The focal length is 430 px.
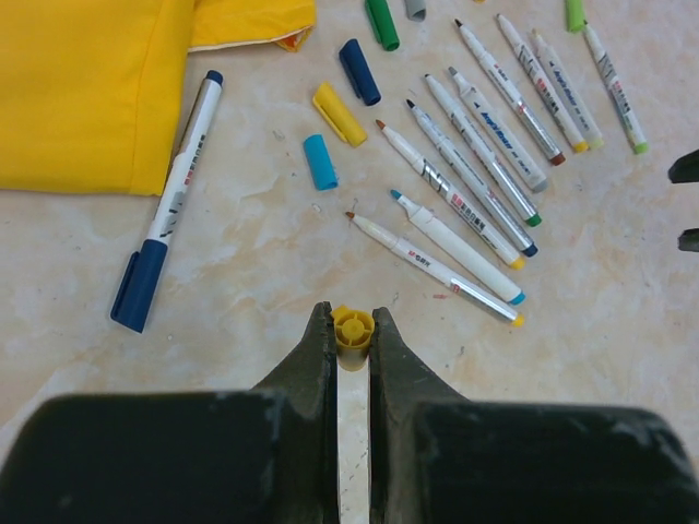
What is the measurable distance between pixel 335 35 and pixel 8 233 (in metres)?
0.215

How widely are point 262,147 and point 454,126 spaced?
0.461ft

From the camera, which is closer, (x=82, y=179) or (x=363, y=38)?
(x=82, y=179)

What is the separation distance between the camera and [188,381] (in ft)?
0.645

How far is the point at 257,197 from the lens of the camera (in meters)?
0.230

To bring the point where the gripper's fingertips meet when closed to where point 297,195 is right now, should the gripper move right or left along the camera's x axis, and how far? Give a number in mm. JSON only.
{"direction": "left", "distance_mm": 33}

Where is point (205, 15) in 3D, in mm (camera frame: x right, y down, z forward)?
(-80, -133, 227)

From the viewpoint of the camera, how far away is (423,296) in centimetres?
25.7

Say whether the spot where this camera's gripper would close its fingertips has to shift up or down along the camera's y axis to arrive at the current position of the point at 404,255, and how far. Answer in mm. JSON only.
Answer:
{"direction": "up", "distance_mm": 23}

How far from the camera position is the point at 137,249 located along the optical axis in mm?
201

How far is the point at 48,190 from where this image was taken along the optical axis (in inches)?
7.22

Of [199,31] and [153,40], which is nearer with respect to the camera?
[153,40]

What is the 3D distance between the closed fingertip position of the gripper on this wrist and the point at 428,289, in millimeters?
119

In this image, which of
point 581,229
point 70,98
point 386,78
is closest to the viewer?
point 70,98

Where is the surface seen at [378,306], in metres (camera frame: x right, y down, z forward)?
(0.013, 0.025, 0.244)

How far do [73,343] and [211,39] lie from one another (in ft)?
0.549

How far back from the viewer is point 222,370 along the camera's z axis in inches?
8.01

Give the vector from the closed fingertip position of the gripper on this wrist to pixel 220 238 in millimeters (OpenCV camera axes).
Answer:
(-70, -32, 68)

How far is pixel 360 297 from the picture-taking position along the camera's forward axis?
24.1 cm

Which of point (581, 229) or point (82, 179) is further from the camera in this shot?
point (581, 229)

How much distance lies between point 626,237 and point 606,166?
63mm

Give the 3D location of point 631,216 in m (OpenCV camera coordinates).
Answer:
(0.234, -0.039, 0.357)

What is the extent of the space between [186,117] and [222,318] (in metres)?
0.108

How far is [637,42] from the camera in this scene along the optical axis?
427 mm

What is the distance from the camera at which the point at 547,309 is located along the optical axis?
0.969 ft

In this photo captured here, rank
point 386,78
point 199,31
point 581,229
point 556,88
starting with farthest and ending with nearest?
point 556,88
point 581,229
point 386,78
point 199,31

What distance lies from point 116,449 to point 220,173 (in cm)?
21.0
